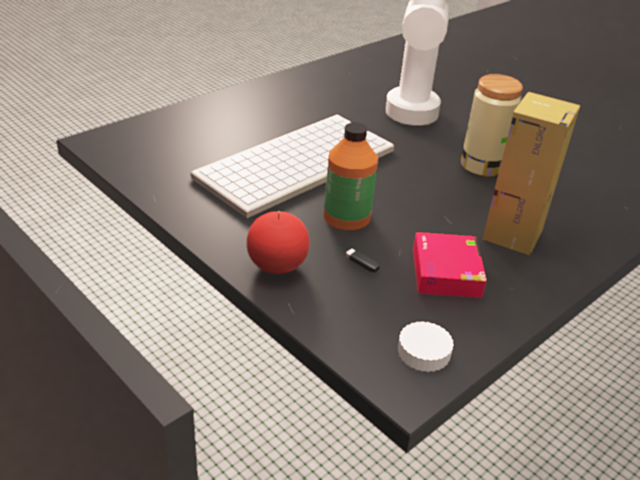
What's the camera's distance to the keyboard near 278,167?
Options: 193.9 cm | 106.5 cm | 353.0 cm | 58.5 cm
106.5 cm
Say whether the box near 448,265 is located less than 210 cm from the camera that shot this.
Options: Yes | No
Yes
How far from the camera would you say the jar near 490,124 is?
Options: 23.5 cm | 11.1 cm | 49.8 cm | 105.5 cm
105.5 cm
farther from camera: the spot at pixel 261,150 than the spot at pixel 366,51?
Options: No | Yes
No
